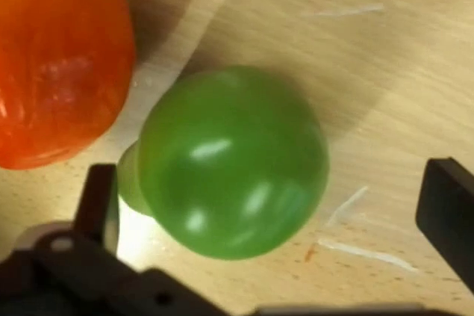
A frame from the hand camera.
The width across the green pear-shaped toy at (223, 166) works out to 0.062 meters.
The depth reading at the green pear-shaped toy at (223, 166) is 0.162 meters.
